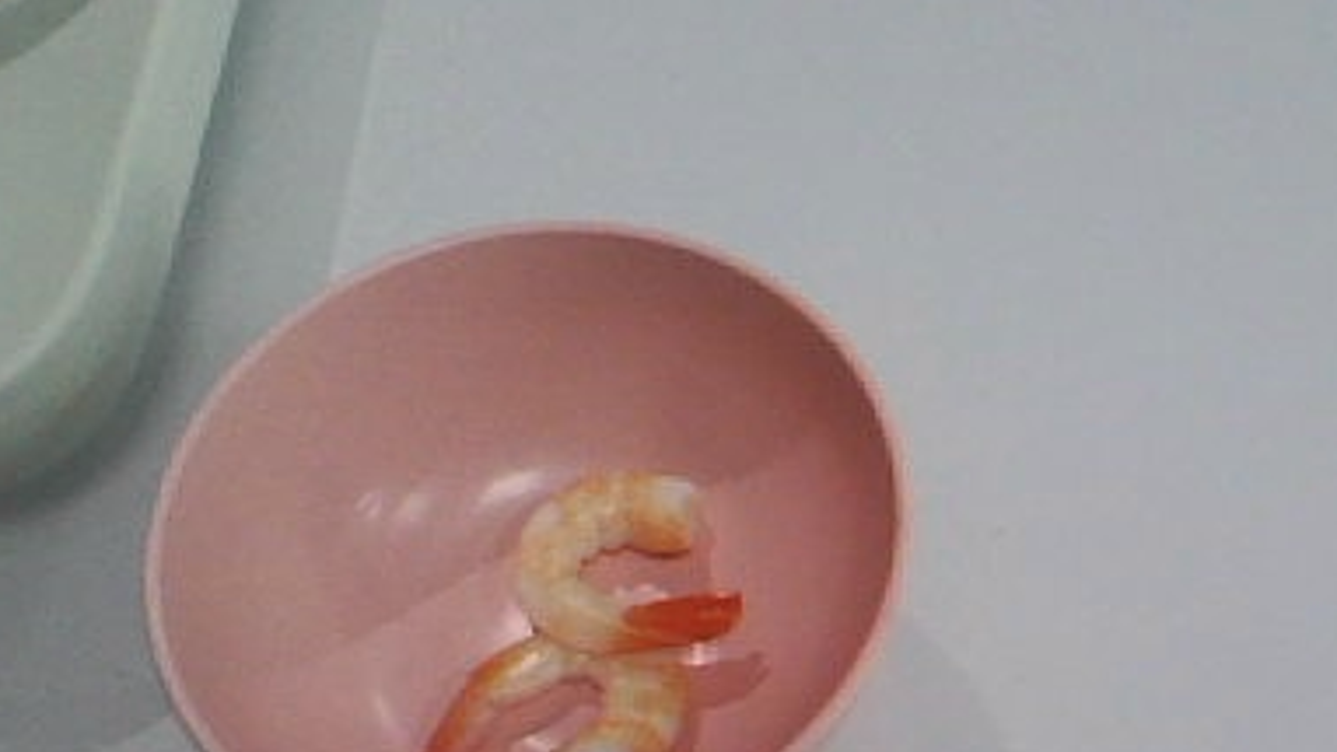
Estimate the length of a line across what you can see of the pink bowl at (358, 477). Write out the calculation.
Physical size ≈ 13.1 cm
Opposite edges: (148, 552), (897, 552)
Size in the image = 897 − 148 = 749 px
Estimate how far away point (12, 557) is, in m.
0.37
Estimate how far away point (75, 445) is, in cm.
35.2
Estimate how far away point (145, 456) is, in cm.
38.4
